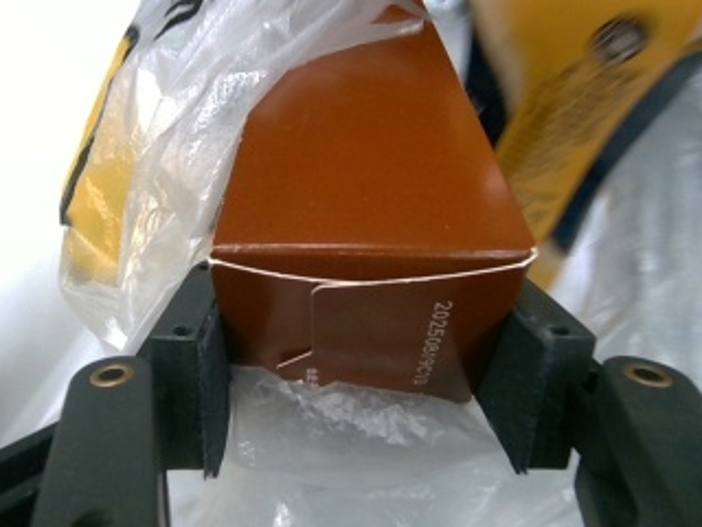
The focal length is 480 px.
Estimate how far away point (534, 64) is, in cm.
11.2
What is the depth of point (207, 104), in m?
0.101
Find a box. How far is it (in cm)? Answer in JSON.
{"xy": [374, 253], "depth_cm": 7.2}
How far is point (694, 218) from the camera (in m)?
0.205
